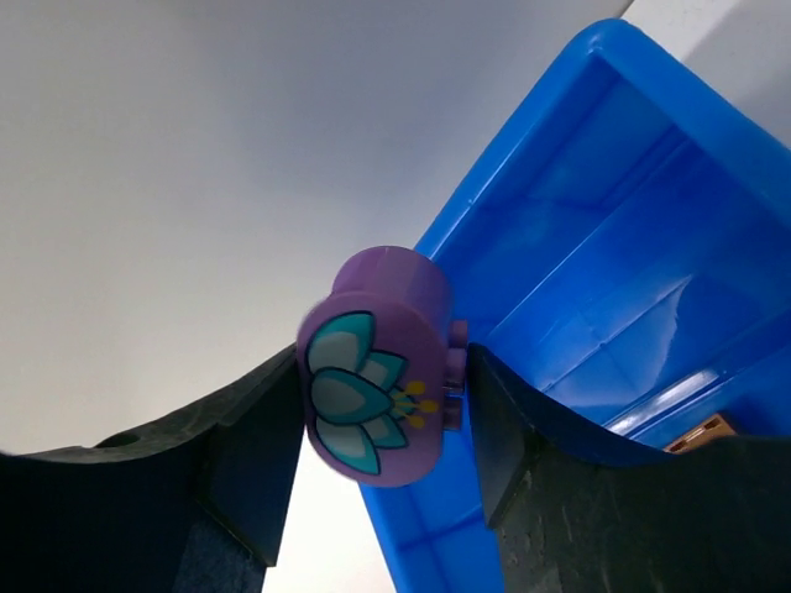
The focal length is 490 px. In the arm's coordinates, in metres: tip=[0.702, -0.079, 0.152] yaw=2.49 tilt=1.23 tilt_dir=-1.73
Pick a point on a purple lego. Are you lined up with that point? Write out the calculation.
Purple lego: at (381, 384)
Going straight down, the gripper lands at: (598, 353)
Gap right in the picture ≈ 0.021 m (measured in the arm's xy plane; from this camera angle, the point appears left of the landing spot)
Gap up in the picture ≈ -0.006 m
Picture right, in the arm's axes = (cos(yaw), sin(yaw)) = (cos(2.49), sin(2.49)) = (-0.795, 0.606)
Picture up, in the arm's axes = (-sin(yaw), cos(yaw)) = (-0.606, -0.795)
Move = gap right × picture right + gap up × picture up = 0.021 × (-0.795, 0.606) + (-0.006) × (-0.606, -0.795) = (-0.013, 0.017) m
Goal = tip + move = (0.702, -0.079) + (-0.013, 0.017) = (0.689, -0.062) m
Distance to move = √((-0.013)² + 0.017²) = 0.021 m
Lined up (within 0.02 m)? 0.021 ≥ 0.02, so no
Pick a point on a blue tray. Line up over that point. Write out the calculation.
Blue tray: at (593, 247)
Going straight down, the gripper lands at: (598, 353)
Gap right in the picture ≈ 0.001 m
Gap up in the picture ≈ 0.048 m
Picture right, in the arm's axes = (cos(yaw), sin(yaw)) = (cos(2.49), sin(2.49)) = (-0.795, 0.606)
Picture up, in the arm's axes = (-sin(yaw), cos(yaw)) = (-0.606, -0.795)
Move = gap right × picture right + gap up × picture up = 0.001 × (-0.795, 0.606) + 0.048 × (-0.606, -0.795) = (-0.030, -0.038) m
Goal = tip + move = (0.702, -0.079) + (-0.030, -0.038) = (0.672, -0.117) m
Distance to move = √((-0.030)² + (-0.038)²) = 0.048 m
Lined up before moving (within 0.02 m)? 0.048 ≥ 0.02, so no
